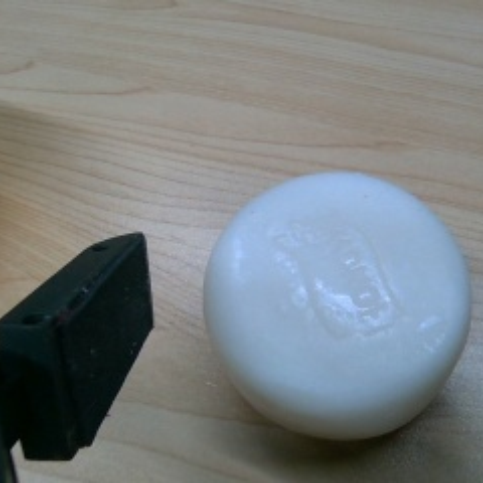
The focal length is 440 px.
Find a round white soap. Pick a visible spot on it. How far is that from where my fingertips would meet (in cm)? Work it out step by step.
Where the fingertips would meet: pixel (325, 266), depth ≈ 11.2 cm
Round white soap: pixel (337, 284), depth ≈ 10.0 cm
Ahead = object depth − fingertip depth = 10.0 − 11.2 = -1.2 cm
Right of the fingertips ≈ 0.2 cm
Down from the fingertips ≈ 0.3 cm
Distance = √(ahead² + right² + down²) = √((-1.2)² + 0.2² + 0.3²) = 1.3 cm
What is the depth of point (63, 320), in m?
0.064
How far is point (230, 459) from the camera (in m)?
0.116
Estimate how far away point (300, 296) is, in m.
0.099
